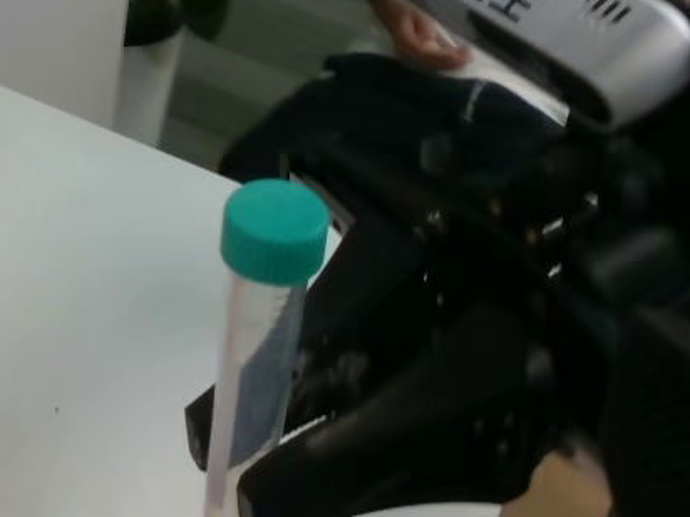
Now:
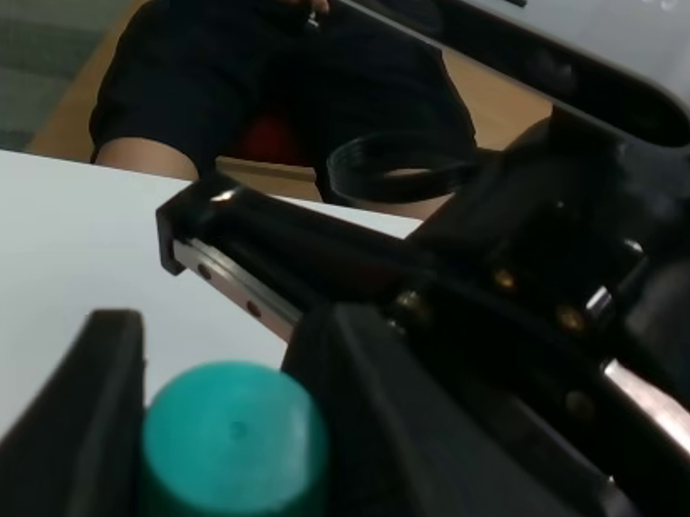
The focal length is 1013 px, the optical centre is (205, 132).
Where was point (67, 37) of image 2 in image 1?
[242, 105]
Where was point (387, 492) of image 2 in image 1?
on the gripper
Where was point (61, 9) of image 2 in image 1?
[243, 79]
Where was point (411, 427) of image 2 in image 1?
on the gripper
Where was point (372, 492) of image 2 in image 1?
on the gripper
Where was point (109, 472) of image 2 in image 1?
on the gripper
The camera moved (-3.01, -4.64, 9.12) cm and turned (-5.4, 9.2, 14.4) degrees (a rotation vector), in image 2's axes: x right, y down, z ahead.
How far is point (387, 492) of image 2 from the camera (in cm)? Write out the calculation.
In image 1: it moves with the camera, so can't triangulate
Depth: about 8.9 cm
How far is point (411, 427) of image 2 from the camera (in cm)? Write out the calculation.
In image 1: it moves with the camera, so can't triangulate
Depth: about 9.2 cm
